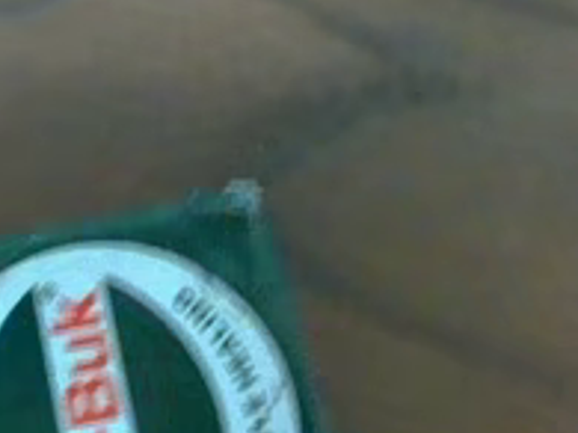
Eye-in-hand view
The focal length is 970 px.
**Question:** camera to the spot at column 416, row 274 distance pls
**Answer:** approx. 18.3 centimeters

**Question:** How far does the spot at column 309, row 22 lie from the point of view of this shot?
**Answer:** approx. 18.5 centimeters

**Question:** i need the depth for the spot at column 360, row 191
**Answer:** approx. 18.3 centimeters

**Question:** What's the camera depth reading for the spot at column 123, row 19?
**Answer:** approx. 17.5 centimeters

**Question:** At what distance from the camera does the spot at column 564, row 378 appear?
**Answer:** approx. 18.8 centimeters

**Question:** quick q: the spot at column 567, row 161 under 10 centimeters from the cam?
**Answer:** nope

